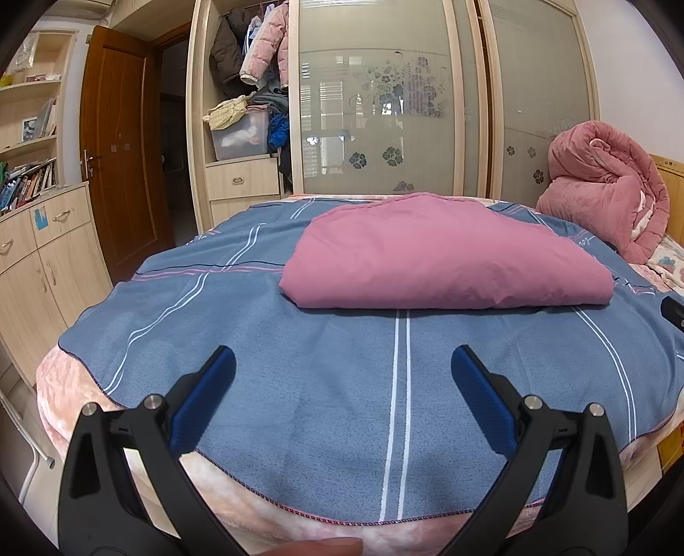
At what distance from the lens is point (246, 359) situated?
0.24 metres

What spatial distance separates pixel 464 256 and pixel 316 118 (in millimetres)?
1048

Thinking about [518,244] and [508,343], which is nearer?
[508,343]

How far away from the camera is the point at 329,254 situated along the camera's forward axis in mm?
342

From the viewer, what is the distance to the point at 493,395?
69 millimetres

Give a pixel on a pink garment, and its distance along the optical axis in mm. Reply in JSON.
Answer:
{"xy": [445, 257], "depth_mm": 311}

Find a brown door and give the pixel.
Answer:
[120, 150]

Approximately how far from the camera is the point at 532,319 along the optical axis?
0.946 ft

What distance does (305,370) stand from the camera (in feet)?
0.78

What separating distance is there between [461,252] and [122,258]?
6.671 ft

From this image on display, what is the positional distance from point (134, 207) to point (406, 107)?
6.357 feet

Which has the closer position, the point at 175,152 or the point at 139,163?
the point at 139,163

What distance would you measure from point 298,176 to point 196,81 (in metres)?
0.83

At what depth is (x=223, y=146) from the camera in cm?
119.7

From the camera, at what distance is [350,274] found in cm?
31.4

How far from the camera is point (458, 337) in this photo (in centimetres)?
27.5

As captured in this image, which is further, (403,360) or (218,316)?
(218,316)

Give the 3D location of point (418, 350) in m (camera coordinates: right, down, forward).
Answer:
(0.080, 0.081, 0.261)

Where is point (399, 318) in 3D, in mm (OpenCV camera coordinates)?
(70, 56, 313)
